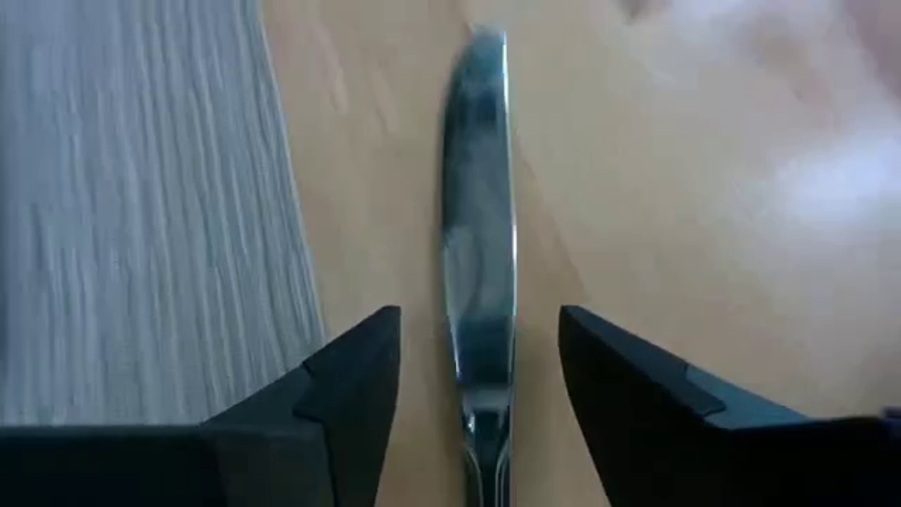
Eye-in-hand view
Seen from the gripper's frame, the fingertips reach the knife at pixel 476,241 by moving 0.3 cm to the left, 1.5 cm up and 2.5 cm forward.
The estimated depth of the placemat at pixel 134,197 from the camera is 13.7 cm.
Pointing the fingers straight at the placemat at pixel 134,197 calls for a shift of 10.6 cm to the left and 2.4 cm up.
